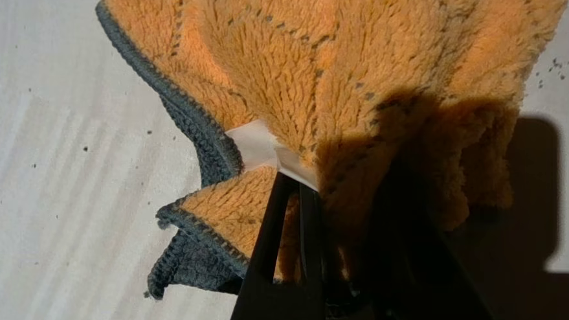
the surface at [245, 13] depth from viewpoint (mm): 114
distance from camera to the fluffy yellow-orange cloth at [333, 51] (mm): 107
range to the surface at [508, 222] (mm): 140
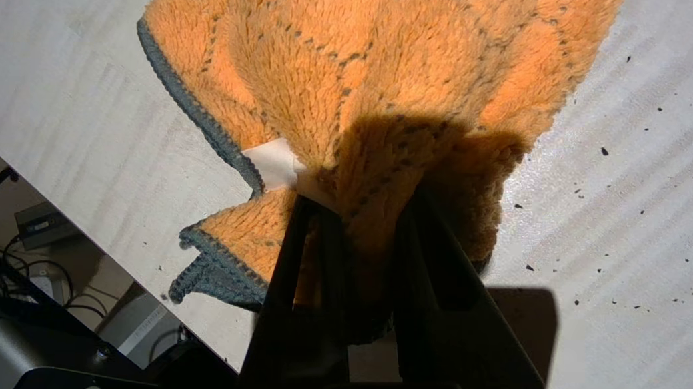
the tabletop at [636, 190] depth from viewpoint (mm): 154
distance from camera to the surface at [29, 338] (mm): 291
range to the surface at [140, 131] (mm): 172
